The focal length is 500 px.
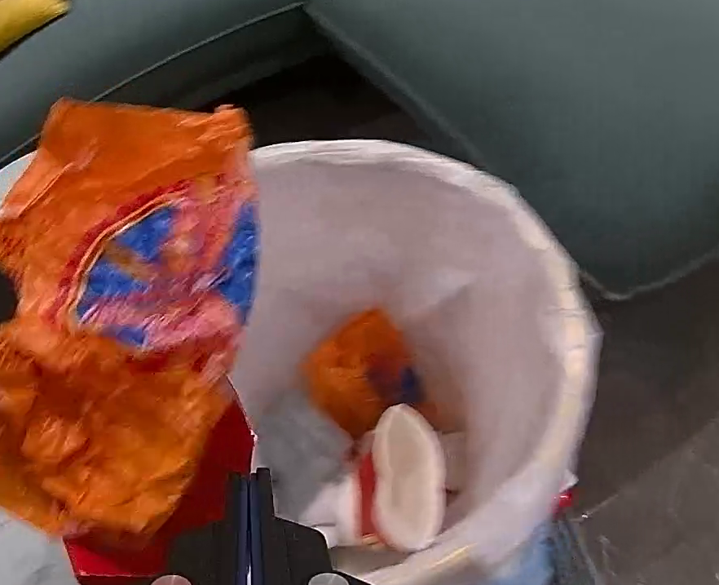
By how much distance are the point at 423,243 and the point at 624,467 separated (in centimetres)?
50.1

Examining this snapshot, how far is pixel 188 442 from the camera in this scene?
0.405 feet

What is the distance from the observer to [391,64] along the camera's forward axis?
624 mm

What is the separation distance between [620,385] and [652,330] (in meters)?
0.119

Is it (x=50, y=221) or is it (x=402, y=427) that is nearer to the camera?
(x=50, y=221)

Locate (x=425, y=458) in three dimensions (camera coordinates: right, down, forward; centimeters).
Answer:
(4.4, 10.1, 30.3)

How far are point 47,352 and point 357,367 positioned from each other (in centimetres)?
27.8

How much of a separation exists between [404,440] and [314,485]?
0.304 ft

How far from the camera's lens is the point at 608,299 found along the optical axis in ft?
1.368

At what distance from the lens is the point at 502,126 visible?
1.558 feet

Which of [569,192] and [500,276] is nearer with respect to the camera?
[500,276]

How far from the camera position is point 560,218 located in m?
0.432

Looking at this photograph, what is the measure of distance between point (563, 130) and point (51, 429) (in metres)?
0.458

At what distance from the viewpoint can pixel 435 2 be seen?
55.3 centimetres

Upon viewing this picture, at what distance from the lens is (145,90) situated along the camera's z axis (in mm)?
801

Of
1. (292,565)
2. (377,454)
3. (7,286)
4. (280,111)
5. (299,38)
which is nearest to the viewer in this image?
(292,565)

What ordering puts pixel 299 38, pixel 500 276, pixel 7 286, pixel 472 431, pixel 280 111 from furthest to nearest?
pixel 280 111 > pixel 299 38 > pixel 472 431 > pixel 500 276 > pixel 7 286

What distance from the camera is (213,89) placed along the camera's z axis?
0.900m

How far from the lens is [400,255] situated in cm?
34.2

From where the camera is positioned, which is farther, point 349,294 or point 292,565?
point 349,294

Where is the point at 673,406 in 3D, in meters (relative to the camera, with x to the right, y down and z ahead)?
(0.479, 0.144, 0.635)

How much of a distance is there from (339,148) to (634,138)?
0.294m

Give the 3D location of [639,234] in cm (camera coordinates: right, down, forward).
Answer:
(24.3, -5.6, 38.6)
